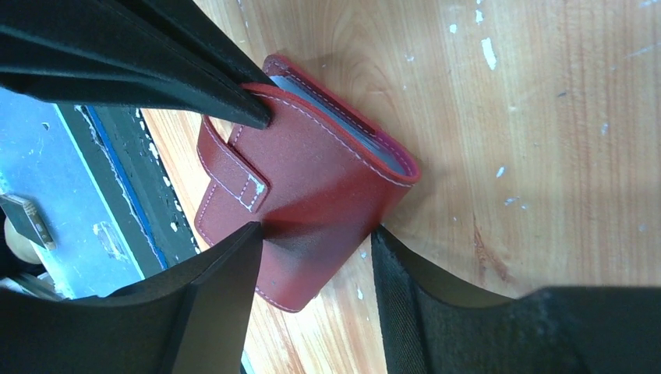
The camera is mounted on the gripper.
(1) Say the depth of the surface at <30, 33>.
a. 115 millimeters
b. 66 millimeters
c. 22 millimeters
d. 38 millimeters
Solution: b
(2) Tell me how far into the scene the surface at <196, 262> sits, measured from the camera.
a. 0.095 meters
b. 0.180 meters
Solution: a
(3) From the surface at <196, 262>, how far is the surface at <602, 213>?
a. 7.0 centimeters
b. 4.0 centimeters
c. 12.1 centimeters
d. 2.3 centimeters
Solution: c
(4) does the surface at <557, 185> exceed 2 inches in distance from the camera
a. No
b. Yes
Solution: b
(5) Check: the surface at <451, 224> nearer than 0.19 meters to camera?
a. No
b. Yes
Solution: b
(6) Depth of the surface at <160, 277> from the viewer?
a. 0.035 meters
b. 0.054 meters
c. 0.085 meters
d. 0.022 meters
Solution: c
